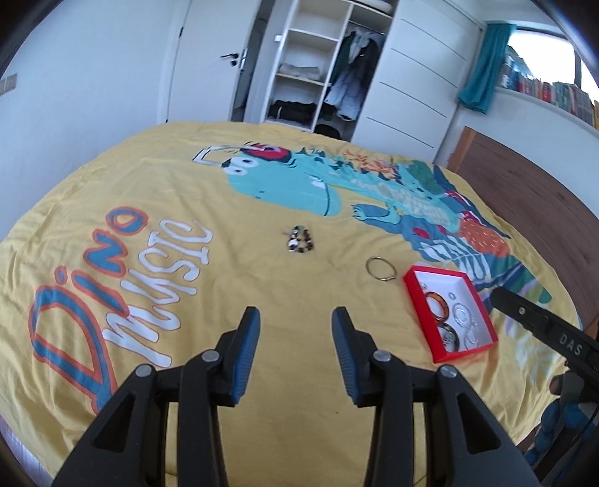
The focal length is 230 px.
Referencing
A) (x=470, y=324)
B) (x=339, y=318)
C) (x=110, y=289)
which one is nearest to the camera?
(x=339, y=318)

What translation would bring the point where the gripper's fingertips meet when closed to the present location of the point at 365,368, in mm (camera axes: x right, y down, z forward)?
(26, 8, -56)

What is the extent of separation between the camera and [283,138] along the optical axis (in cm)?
96.5

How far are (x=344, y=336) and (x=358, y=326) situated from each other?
271mm

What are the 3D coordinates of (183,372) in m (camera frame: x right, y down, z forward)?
(-0.040, 0.042, 0.065)

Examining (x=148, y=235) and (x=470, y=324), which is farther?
(x=470, y=324)

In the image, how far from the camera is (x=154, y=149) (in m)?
0.645

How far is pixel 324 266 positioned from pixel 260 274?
0.121 metres

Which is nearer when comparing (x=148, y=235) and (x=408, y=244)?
(x=148, y=235)

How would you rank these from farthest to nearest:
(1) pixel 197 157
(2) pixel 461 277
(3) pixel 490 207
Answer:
1. (3) pixel 490 207
2. (1) pixel 197 157
3. (2) pixel 461 277

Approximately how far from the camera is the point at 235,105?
155.9cm

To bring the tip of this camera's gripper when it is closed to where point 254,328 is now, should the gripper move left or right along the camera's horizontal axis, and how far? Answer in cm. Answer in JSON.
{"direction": "left", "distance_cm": 2.0}

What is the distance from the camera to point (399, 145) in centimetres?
150.0

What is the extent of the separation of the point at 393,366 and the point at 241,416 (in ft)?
0.687

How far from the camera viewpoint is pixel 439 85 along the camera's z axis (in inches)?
44.80

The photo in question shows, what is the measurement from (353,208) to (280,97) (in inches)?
62.23

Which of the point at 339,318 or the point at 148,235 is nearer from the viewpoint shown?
the point at 339,318

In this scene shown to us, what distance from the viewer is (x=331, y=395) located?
0.245 metres

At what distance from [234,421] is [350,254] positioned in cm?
37.7

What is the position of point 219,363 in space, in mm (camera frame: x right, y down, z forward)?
(-28, 40, 73)

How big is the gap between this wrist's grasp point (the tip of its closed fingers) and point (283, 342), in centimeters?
18.1

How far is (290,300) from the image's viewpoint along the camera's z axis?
34.9cm

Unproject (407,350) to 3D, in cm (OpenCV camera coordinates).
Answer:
(18.1, 15.9, 32.0)

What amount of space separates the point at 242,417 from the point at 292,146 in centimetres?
94.2

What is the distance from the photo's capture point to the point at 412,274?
427 mm

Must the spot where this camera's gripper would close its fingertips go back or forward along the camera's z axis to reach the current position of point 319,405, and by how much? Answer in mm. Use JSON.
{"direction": "forward", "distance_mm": 101}

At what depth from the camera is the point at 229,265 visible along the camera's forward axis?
0.369 metres
